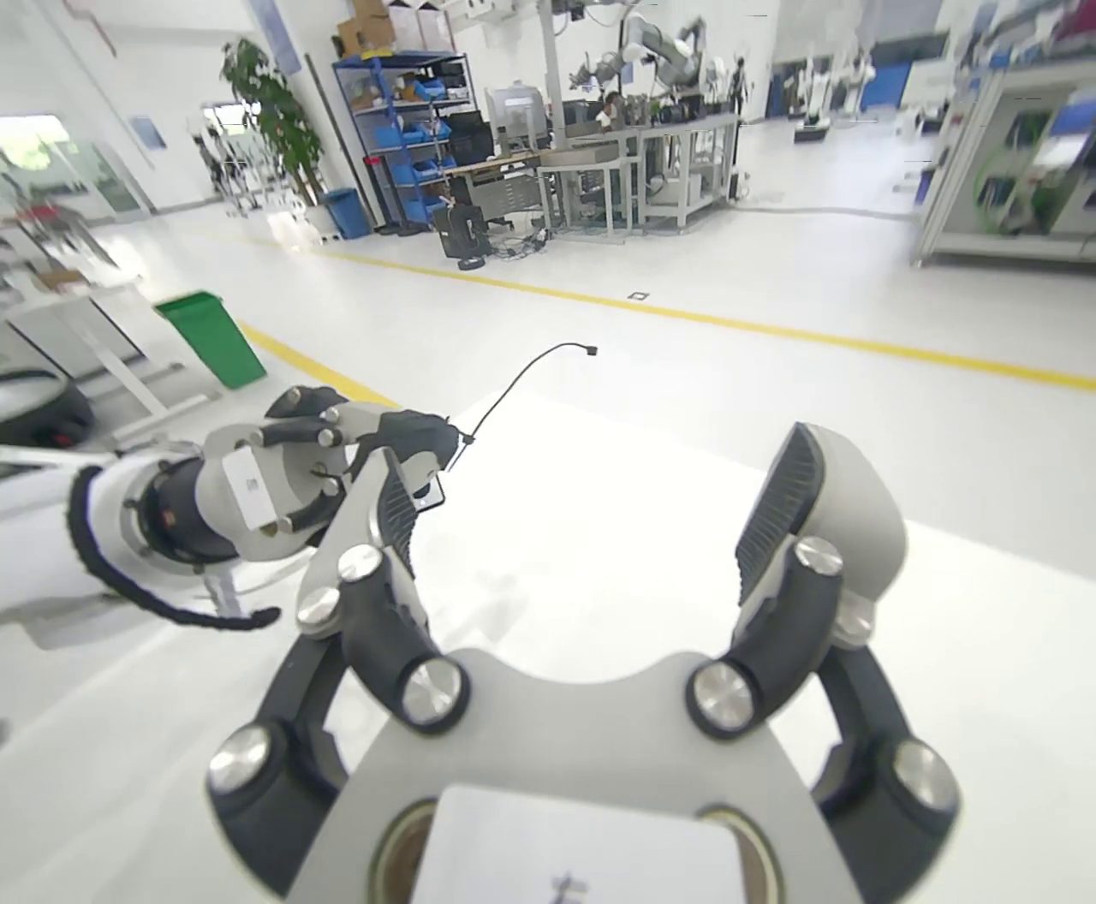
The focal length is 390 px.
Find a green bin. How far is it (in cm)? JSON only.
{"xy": [211, 339], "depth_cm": 197.6}
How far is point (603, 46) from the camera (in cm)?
325.3
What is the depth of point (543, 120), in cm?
374.0
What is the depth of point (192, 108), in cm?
448.2
